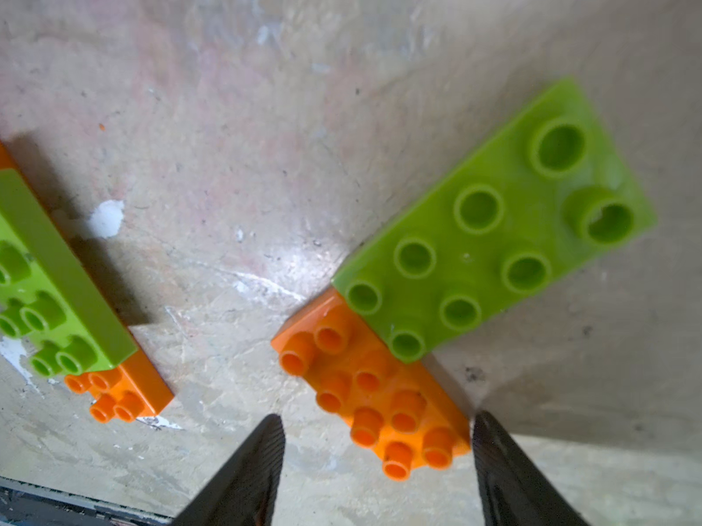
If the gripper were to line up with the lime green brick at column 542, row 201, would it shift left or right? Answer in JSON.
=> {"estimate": "right"}
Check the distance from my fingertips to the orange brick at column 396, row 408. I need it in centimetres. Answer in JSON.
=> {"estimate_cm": 1.6}
